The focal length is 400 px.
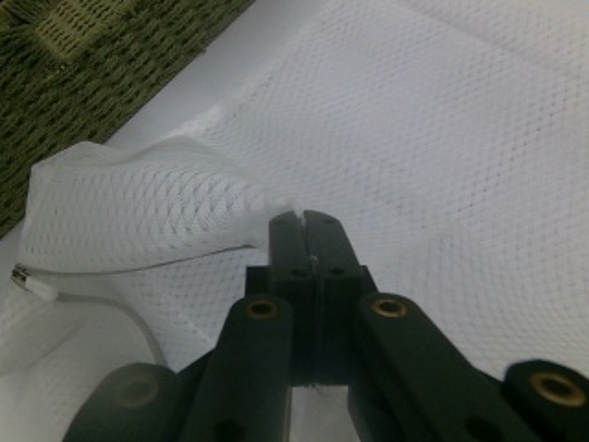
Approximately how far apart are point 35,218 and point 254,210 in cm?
11.0

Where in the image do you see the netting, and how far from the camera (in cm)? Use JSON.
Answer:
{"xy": [155, 221], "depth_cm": 15.9}

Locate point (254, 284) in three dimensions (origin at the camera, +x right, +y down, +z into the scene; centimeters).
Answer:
(-0.9, 1.5, 9.3)

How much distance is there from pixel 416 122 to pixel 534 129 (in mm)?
69

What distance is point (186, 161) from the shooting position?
0.171m

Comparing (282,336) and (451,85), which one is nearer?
(282,336)

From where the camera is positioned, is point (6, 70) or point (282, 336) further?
point (6, 70)

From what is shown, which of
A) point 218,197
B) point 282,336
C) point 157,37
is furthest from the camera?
point 157,37

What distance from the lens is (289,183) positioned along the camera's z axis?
27.9 centimetres

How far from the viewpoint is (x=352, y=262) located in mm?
88

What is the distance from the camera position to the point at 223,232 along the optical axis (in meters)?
0.157

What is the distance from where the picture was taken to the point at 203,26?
1.097 ft

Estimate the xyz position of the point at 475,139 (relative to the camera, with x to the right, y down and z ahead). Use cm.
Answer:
(11.4, -5.2, 26.2)

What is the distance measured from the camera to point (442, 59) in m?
0.289

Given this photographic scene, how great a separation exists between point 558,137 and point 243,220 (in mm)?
209

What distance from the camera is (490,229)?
0.787ft

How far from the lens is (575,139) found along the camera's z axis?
248 millimetres

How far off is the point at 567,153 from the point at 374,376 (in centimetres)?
24.2
